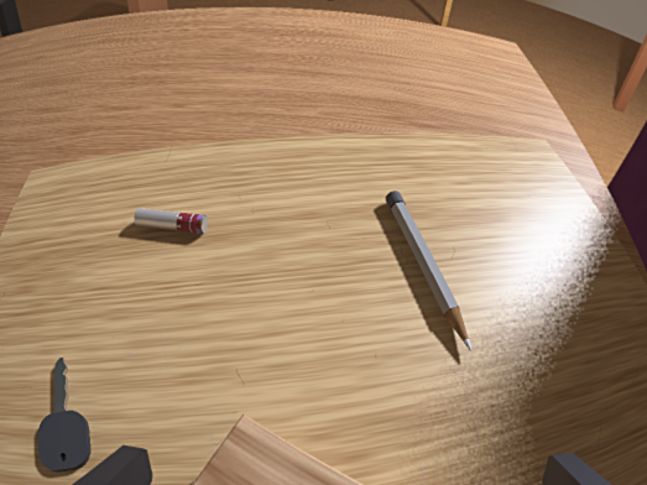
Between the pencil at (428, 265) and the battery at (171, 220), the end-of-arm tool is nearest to the pencil.
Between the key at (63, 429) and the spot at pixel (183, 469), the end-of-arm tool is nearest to the spot at pixel (183, 469).
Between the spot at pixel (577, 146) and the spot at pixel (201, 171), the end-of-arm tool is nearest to the spot at pixel (201, 171).
